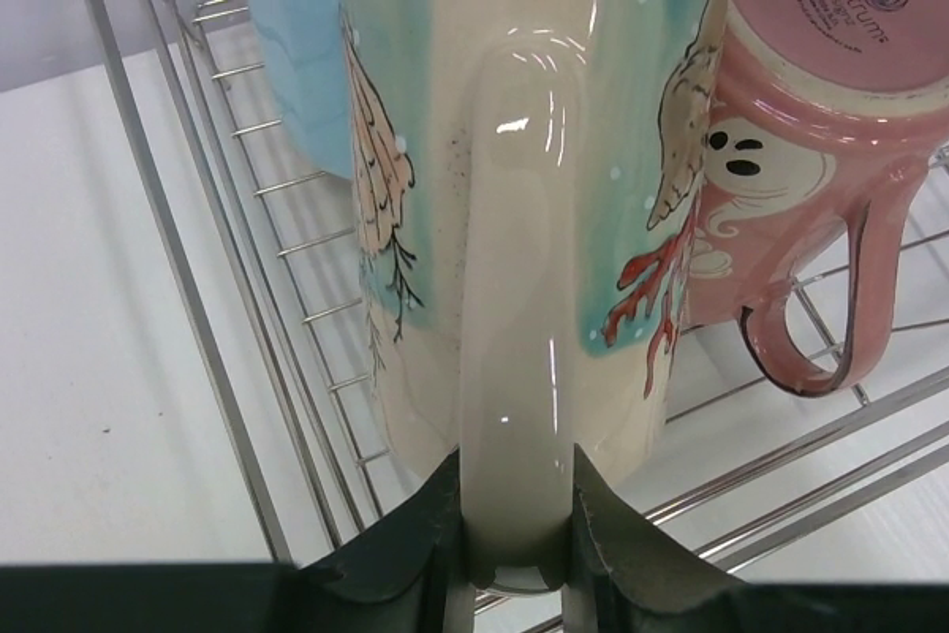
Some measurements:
[request] Which way, left or right, would I slide the gripper in a photo edit to move it toward the light blue cup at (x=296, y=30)?
[reply] left
[request] A hand sweeping in sideways from the right side of the frame would come level with which one first, the mug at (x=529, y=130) or the light blue cup?
[reply] the mug
[request] Of the statements the light blue cup is nearer or the mug is nearer, regarding closeness to the lens, which one holds?
[reply] the mug is nearer
[request] With a depth crop keeping only points closer than some threshold, which of the mug or the light blue cup could be kept while the other is removed?
[reply] the mug
